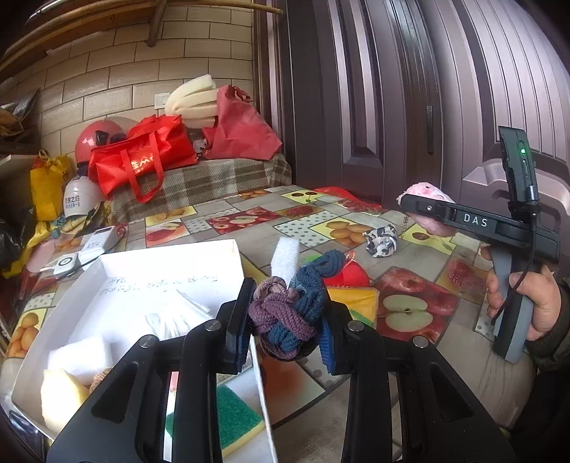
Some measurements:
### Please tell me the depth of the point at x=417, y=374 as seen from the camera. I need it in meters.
0.049 m

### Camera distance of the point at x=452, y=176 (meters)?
0.516 m

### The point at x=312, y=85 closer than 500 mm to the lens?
no

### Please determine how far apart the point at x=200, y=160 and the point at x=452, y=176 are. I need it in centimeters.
93.5 cm

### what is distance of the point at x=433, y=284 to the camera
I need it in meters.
0.250 m

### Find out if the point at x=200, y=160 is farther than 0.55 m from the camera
yes

